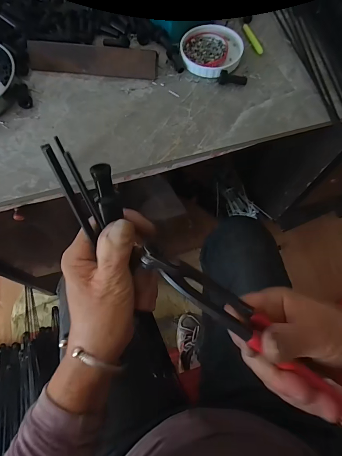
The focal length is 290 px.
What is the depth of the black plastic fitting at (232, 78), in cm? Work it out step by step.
Endpoints: (219, 76), (246, 84)
Physical size ≈ 4.0 cm
Apparent size = √((246 - 219)² + (84 - 76)²) = 28 px
Distance from the camera = focal length · physical size / apparent size = 290 · 4.0 / 28 = 41.4 cm
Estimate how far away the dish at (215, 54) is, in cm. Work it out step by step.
Endpoints: (179, 49), (244, 49)
Physical size ≈ 9.6 cm
Apparent size = 244 - 179 = 65 px
Distance from the camera = focal length · physical size / apparent size = 290 · 9.6 / 65 = 42.8 cm
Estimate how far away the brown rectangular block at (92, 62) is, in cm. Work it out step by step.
Endpoints: (28, 54), (157, 65)
Physical size ≈ 18.4 cm
Apparent size = √((157 - 28)² + (65 - 54)²) = 129 px
Distance from the camera = focal length · physical size / apparent size = 290 · 18.4 / 129 = 41.4 cm
